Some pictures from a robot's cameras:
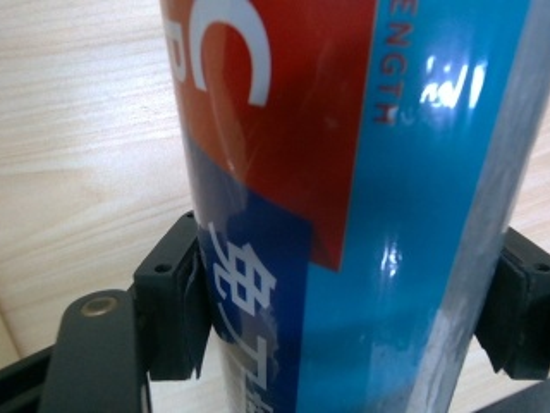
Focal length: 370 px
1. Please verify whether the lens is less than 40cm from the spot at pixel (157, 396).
Yep
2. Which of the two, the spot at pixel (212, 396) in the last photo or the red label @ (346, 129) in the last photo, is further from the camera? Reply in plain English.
Comparing the spot at pixel (212, 396) in the last photo with the red label @ (346, 129) in the last photo, the object at greater depth is the spot at pixel (212, 396) in the last photo.
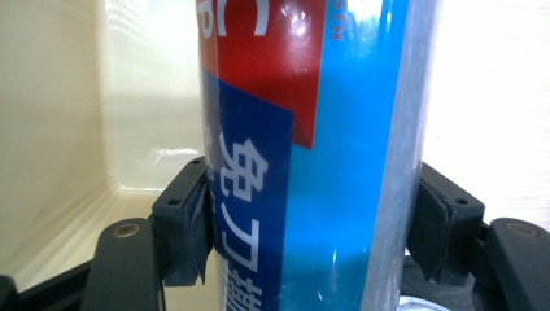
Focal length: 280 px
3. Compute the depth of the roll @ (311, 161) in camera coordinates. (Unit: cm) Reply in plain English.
The picture puts the roll @ (311, 161) at a depth of 5.9cm.
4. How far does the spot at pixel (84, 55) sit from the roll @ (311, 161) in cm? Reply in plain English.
Taking depth into account, the roll @ (311, 161) and the spot at pixel (84, 55) are 23.8cm apart.
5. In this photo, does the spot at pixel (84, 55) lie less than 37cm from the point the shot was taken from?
Yep
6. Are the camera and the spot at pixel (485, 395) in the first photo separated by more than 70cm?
Nope
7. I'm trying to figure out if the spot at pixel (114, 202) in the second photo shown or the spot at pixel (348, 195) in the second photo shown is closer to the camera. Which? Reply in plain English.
Between the spot at pixel (114, 202) in the second photo shown and the spot at pixel (348, 195) in the second photo shown, the lens is nearest to the spot at pixel (348, 195) in the second photo shown.
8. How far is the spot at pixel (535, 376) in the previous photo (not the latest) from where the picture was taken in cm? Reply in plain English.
The estimated depth of the spot at pixel (535, 376) in the previous photo (not the latest) from the camera is 7.0cm.
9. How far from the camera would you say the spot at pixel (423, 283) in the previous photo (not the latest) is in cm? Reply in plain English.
Seen from the camera, the spot at pixel (423, 283) in the previous photo (not the latest) lies at a depth of 5.6cm.
